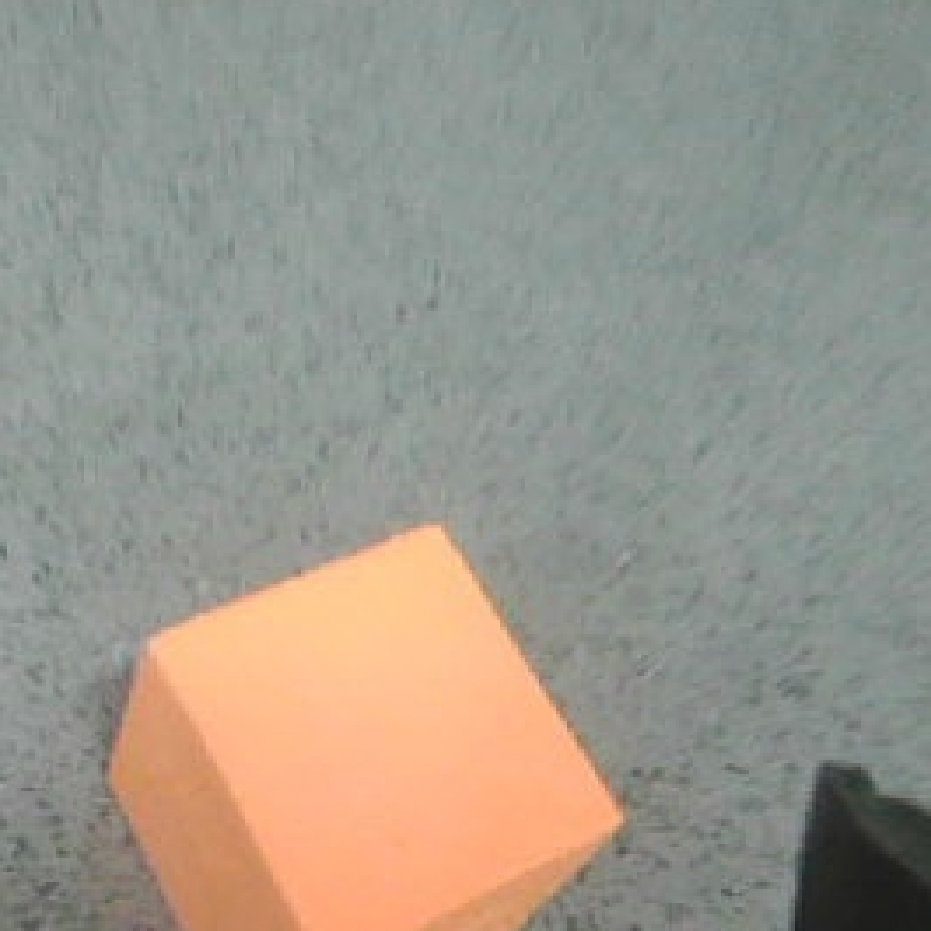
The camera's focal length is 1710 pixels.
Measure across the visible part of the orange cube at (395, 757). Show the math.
Physical size ≈ 7.9 cm
Endpoints: (159, 876), (541, 685)
Size in pixels = sqrt((541 - 159)^2 + (876 - 685)^2) = 427 px
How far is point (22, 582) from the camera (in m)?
0.353
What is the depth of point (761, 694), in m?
0.371
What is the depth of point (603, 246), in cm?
43.3
